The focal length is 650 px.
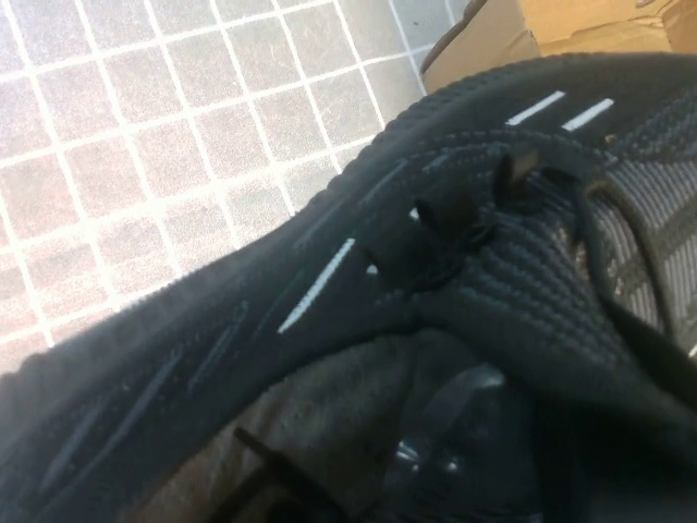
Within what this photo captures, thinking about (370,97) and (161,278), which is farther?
(370,97)

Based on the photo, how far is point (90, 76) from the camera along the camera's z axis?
0.396 m

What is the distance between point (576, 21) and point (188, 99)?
285 mm

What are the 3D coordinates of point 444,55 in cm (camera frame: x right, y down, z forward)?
(6.5, -13.2, 40.5)

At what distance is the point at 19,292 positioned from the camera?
1.217ft

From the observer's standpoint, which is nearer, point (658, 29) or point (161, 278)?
point (161, 278)

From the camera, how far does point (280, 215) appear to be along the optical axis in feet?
1.351

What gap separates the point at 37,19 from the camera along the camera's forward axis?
393 millimetres

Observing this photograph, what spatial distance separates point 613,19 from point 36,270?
43.2cm

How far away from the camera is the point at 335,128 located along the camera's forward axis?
0.427 m

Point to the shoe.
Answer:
(326,317)

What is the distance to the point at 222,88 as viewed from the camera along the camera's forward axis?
41.3 cm

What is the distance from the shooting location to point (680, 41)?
0.491m

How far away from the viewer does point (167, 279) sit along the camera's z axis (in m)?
0.391

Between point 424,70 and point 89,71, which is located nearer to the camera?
point 89,71

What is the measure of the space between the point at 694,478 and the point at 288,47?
1.303ft

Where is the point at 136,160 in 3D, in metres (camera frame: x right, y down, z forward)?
(-0.122, -0.065, 0.396)

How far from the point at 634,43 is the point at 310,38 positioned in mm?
246
